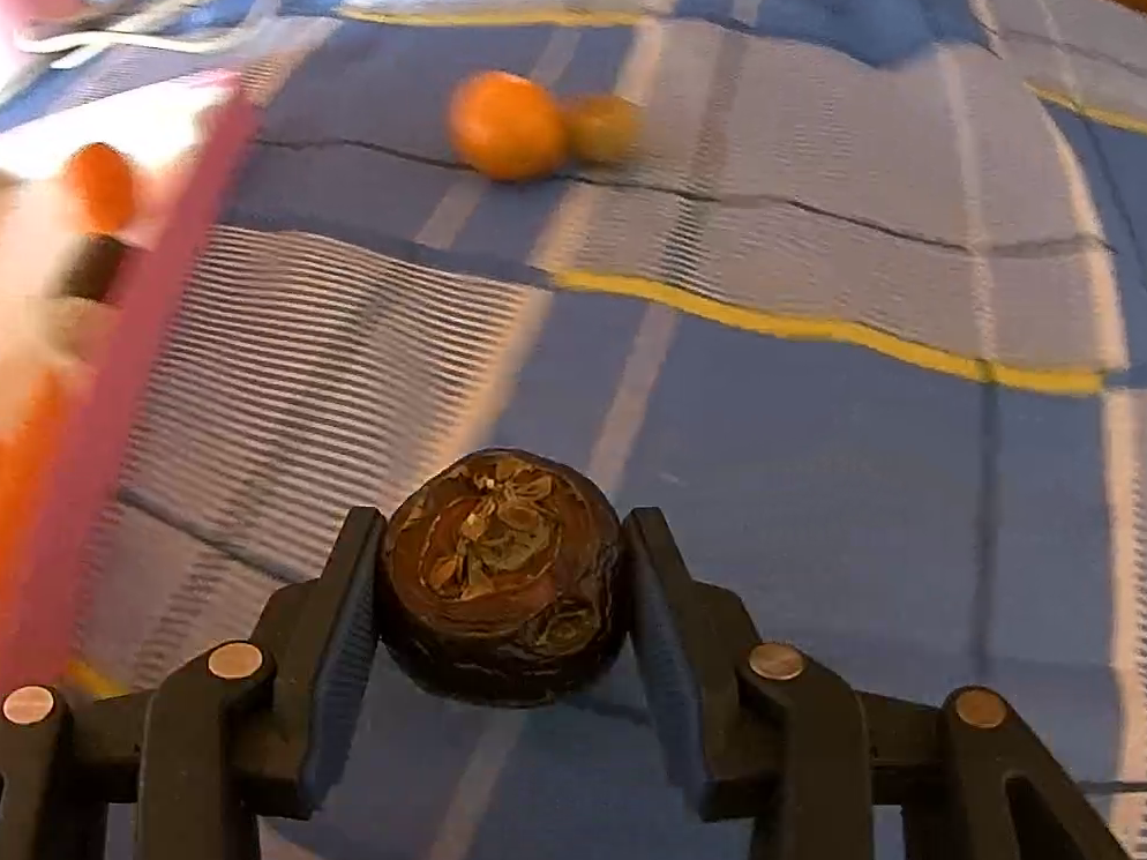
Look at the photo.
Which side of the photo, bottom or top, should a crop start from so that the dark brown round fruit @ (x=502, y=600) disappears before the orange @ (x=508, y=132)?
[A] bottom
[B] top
A
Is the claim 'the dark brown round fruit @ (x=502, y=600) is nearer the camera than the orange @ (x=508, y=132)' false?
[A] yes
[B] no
B
